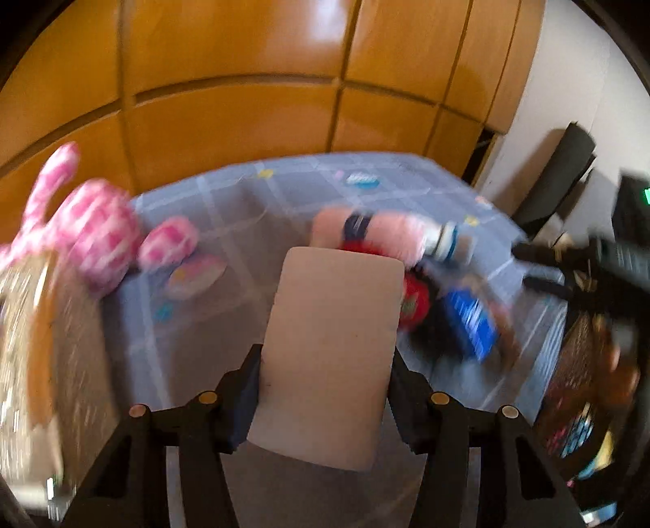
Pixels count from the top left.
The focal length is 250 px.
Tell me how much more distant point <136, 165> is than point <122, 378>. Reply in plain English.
Estimated 5.5 inches.
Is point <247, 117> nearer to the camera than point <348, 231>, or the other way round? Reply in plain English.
Should be point <348, 231>.
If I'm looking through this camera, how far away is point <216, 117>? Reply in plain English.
The depth is 12.2 inches.
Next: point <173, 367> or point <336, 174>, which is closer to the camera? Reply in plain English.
Point <173, 367> is the nearer one.
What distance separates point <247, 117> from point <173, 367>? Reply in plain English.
Best guess: 15.4 inches.
